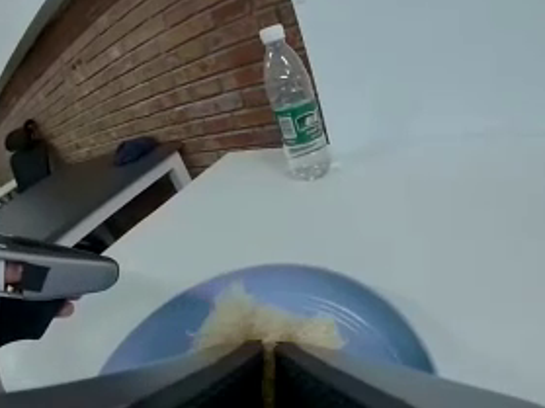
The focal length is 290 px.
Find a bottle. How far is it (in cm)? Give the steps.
Position in the image: (286, 82)
Opposite edges: (271, 25), (315, 177)
Size in the image = sqrt((315 - 271)^2 + (177 - 25)^2) = 158 px
Actual size ≈ 22.5 cm
Distance from the camera = focal length * actual size / size in the image = 290 * 22.5 / 158 = 41.3 cm
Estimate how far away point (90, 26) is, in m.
0.918
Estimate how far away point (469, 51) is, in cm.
35.2
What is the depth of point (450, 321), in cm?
19.6
